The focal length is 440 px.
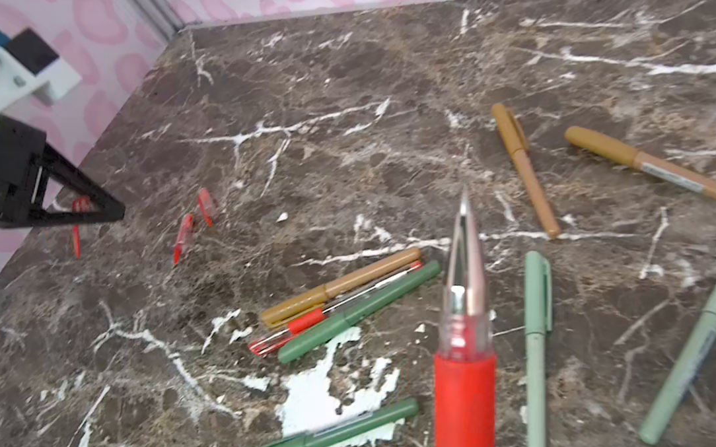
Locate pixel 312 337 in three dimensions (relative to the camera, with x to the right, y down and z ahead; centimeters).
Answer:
(-3.1, 8.2, 34.5)

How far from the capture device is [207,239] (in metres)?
0.483

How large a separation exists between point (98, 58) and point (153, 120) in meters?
0.188

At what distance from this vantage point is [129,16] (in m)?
0.811

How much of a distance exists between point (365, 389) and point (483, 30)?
0.359 meters

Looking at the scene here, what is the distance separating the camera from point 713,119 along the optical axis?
29.1 centimetres

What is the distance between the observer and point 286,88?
570 mm

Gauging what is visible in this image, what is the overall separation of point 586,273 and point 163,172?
0.488 metres

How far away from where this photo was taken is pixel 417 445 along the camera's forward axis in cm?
27.1

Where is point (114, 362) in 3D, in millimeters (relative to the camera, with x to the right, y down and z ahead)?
(-210, 121, 447)

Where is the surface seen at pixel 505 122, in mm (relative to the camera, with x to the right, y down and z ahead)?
(126, -79, 368)

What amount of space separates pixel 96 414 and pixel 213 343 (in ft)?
0.380

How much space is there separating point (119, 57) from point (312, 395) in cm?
66.3

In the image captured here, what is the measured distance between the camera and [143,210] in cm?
56.0

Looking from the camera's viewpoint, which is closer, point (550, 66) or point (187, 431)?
point (187, 431)

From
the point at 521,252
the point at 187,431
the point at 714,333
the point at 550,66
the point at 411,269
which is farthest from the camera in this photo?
the point at 550,66

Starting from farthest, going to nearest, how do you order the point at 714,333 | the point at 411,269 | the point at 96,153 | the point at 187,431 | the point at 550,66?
the point at 96,153 > the point at 550,66 > the point at 187,431 > the point at 411,269 > the point at 714,333

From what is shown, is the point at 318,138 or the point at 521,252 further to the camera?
the point at 318,138

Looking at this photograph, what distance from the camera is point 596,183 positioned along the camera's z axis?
309 millimetres

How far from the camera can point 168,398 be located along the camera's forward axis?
0.393 metres

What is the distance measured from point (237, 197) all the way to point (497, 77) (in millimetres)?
282

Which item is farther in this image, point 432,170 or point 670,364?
point 432,170

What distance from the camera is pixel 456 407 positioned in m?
0.073
